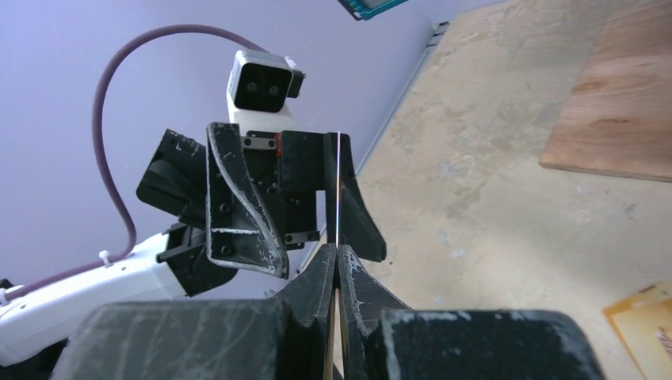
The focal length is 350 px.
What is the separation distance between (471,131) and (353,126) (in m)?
0.31

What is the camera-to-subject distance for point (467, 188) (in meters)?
0.50

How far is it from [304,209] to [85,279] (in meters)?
0.24

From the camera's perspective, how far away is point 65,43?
525 mm

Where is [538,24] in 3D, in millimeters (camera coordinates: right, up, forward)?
(310, 268, 537)

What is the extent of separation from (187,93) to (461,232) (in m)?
0.53

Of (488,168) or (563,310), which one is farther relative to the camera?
(488,168)

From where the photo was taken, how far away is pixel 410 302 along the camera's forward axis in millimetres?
483

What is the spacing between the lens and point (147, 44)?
0.57 metres

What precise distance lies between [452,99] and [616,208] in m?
0.34

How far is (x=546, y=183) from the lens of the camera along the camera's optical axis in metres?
0.41

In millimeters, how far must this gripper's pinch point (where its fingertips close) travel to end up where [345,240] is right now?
104

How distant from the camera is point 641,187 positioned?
33.3 centimetres

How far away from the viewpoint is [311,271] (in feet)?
0.35

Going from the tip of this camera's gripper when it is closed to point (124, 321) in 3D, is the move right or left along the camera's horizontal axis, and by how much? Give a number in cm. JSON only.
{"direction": "left", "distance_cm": 1.9}

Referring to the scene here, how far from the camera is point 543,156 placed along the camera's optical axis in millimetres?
415

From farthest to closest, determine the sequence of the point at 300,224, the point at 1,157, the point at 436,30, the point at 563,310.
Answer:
the point at 436,30
the point at 1,157
the point at 563,310
the point at 300,224

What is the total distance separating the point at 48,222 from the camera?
0.57 meters

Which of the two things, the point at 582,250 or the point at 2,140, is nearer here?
the point at 582,250

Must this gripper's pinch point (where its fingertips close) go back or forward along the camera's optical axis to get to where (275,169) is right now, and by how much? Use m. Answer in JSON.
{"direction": "forward", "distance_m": 0.136}

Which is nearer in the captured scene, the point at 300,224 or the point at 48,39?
the point at 300,224

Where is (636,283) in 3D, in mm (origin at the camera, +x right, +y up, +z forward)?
(262, -79, 302)

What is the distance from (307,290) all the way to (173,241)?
32.0 cm

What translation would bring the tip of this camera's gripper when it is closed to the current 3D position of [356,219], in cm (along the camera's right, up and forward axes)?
(1.2, 0.8, 9.8)

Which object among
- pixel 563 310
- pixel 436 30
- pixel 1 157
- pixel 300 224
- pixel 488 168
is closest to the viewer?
pixel 300 224

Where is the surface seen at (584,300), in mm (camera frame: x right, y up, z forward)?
(232, -101, 326)

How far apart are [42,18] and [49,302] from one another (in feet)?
1.45
